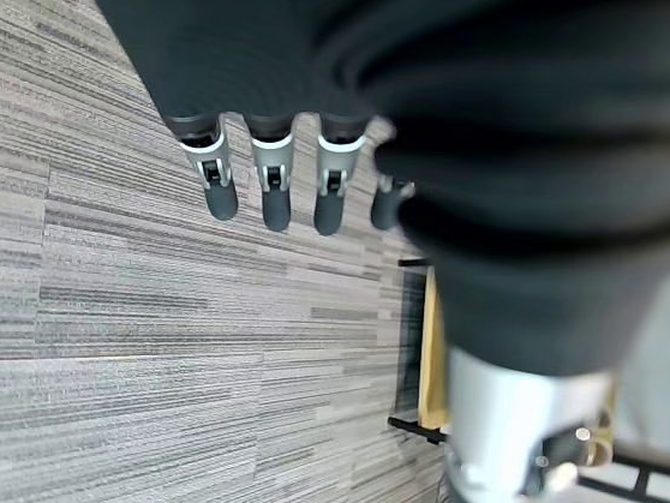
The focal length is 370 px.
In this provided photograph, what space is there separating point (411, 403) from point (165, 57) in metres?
1.391

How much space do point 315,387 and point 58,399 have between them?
0.557 meters

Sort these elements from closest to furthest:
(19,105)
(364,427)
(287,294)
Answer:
(19,105) → (287,294) → (364,427)

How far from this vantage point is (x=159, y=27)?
0.215 feet

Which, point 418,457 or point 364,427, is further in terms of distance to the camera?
point 418,457

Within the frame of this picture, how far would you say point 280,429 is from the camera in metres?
0.842

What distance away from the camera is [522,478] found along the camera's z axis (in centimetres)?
6.1

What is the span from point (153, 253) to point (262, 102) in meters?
0.630

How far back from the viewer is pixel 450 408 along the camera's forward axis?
69mm

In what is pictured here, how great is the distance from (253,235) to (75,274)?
33.6 centimetres

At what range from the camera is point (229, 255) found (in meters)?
0.755

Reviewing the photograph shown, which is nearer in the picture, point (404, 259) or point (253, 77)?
point (253, 77)

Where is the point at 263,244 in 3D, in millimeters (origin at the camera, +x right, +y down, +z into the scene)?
(-156, -13, 821)

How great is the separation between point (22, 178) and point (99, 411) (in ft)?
1.169

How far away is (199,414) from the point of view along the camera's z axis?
0.694 m

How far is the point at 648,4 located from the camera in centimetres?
4.3

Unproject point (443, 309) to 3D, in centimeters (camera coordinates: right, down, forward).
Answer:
(1.9, 1.0, 6.5)

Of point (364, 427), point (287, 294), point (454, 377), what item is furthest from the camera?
point (364, 427)

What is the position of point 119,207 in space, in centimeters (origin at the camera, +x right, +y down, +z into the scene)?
(-34.2, -6.9, 59.9)

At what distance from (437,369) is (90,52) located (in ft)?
3.804

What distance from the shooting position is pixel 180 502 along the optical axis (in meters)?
0.658

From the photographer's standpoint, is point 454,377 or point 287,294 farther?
point 287,294

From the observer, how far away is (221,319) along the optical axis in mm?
736
